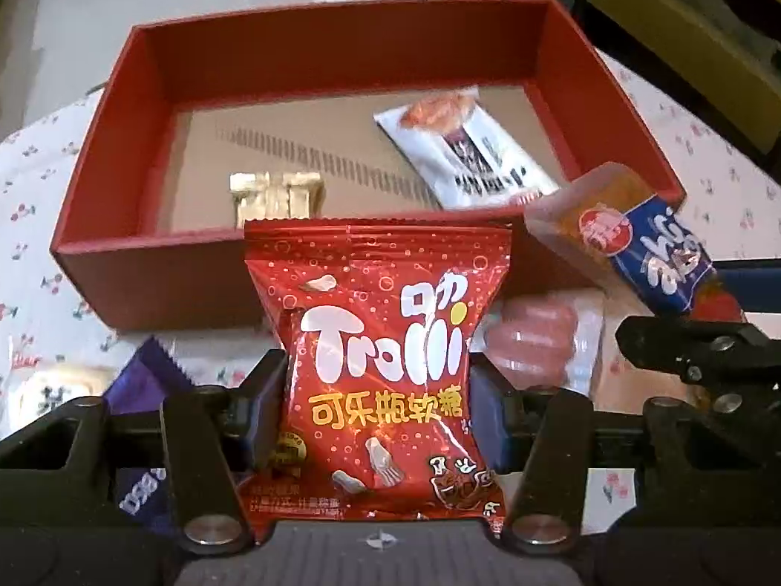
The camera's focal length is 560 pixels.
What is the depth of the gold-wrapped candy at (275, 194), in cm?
32.0
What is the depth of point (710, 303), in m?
0.154
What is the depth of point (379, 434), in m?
0.132
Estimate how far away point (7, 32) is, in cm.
100.8
